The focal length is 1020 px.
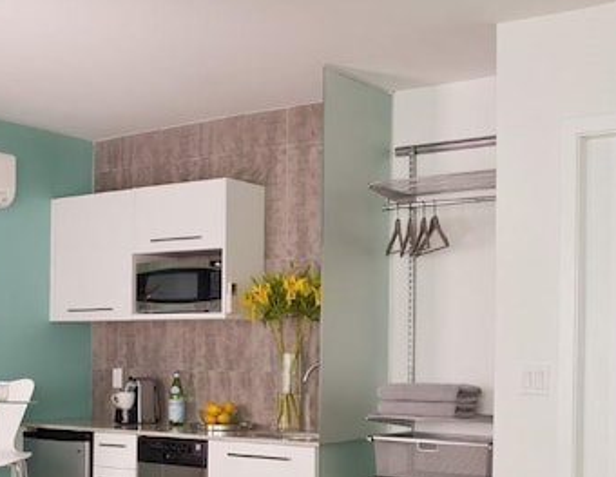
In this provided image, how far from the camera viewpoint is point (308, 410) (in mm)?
5452

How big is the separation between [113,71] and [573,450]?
2727 millimetres

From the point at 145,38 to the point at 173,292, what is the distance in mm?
1701

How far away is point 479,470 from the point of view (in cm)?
458

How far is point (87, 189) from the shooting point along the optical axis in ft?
21.5

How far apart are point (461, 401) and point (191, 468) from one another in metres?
1.45

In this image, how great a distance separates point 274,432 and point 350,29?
2.11m

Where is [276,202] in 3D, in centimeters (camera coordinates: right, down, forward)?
(-18, -20, 575)

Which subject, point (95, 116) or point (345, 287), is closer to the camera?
point (345, 287)

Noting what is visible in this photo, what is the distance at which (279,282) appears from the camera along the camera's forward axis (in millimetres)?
5428

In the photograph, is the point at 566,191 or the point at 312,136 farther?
the point at 312,136

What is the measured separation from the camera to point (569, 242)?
401 cm

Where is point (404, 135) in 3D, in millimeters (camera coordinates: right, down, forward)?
(508, -540, 5411)

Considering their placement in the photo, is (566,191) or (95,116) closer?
(566,191)

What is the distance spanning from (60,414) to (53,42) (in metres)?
2.68

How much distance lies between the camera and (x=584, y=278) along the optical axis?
13.3 feet

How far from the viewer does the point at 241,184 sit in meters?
5.59

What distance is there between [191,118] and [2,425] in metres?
2.06

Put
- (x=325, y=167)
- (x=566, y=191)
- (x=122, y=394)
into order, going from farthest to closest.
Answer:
(x=122, y=394)
(x=325, y=167)
(x=566, y=191)

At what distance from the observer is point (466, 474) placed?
4.63 metres

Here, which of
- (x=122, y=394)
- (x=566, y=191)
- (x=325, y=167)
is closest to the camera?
(x=566, y=191)

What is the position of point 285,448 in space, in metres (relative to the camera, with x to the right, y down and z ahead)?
(-0.11, 1.02, 4.86)

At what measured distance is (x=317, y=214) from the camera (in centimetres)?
558
